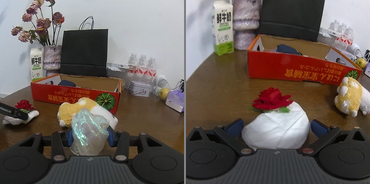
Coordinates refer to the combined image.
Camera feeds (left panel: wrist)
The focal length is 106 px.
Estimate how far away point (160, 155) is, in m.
0.050
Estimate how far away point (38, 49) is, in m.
0.515
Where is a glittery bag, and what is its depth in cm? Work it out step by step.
Pixel: (88, 129)
Edges: (72, 131), (108, 132)
Apparent span = sqrt((108 - 72)**2 + (132 - 131)**2) = 36 px
True span ~ 3.9 cm
Depth = focal length * true span / apparent span = 106 * 3.9 / 36 = 11.5 cm
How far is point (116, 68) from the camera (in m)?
0.495
